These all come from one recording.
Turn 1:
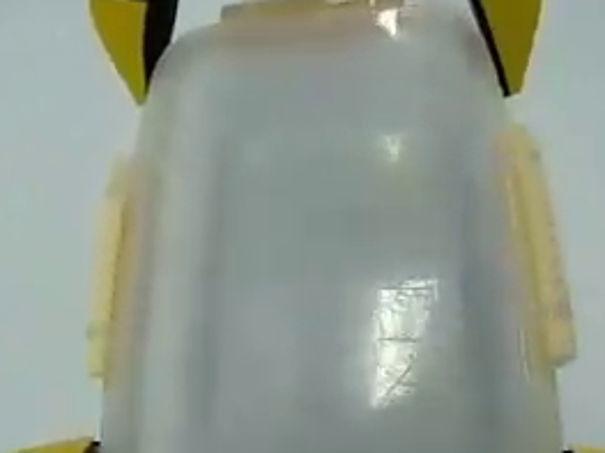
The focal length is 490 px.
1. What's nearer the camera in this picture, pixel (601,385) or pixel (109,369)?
pixel (109,369)
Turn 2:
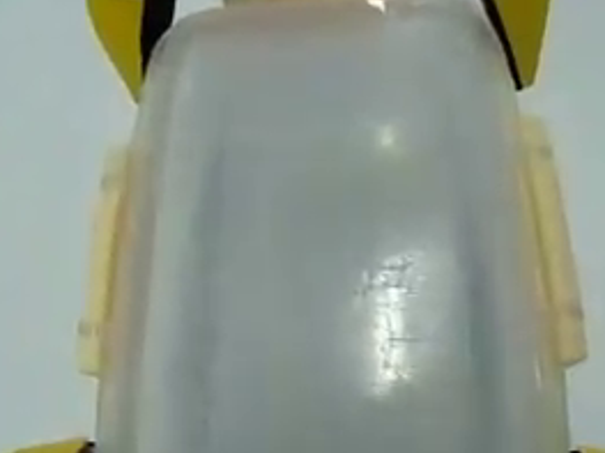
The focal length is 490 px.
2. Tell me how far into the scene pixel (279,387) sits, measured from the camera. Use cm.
around 11.0 centimetres
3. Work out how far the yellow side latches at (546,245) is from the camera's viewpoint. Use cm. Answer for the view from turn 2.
around 11.1 centimetres
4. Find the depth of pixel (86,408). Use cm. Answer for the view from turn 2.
around 17.6 centimetres
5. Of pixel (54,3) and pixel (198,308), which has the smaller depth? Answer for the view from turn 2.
pixel (198,308)
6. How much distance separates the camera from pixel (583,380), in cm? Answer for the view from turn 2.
around 15.0 centimetres
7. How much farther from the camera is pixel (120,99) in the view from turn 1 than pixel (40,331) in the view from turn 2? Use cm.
5.8 centimetres
